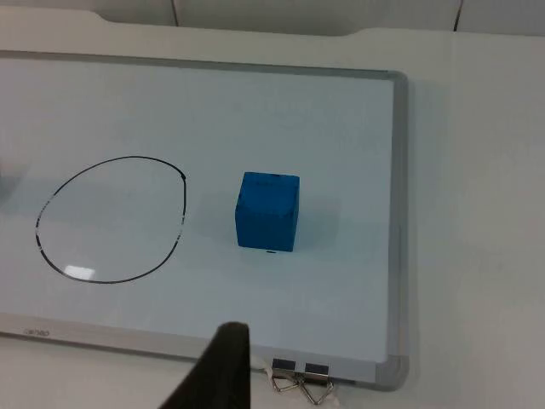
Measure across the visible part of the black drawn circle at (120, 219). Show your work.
True size ≈ 14.4 cm
Edge pixels: (37, 219), (184, 219)
Size in pixels = 184 - 37 = 147 px
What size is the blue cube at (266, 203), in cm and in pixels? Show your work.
True size ≈ 6.8 cm
Edge pixels: (263, 248), (269, 174)
Size in pixels = √((269 - 263)² + (248 - 174)²) = 74 px
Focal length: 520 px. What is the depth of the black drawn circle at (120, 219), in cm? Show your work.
Depth = focal length × true size / size in pixels = 520 × 14.4 / 147 = 50.9 cm
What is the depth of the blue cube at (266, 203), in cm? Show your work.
Depth = focal length × true size / size in pixels = 520 × 6.8 / 74 = 47.8 cm
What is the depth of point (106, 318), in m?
0.438
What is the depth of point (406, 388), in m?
0.391
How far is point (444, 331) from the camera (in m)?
0.420
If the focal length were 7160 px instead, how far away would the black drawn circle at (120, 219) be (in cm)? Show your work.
Depth = focal length × true size / size in pixels = 7160 × 14.4 / 147 = 701.4 cm
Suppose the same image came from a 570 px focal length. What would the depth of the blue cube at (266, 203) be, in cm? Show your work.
Depth = focal length × true size / size in pixels = 570 × 6.8 / 74 = 52.4 cm
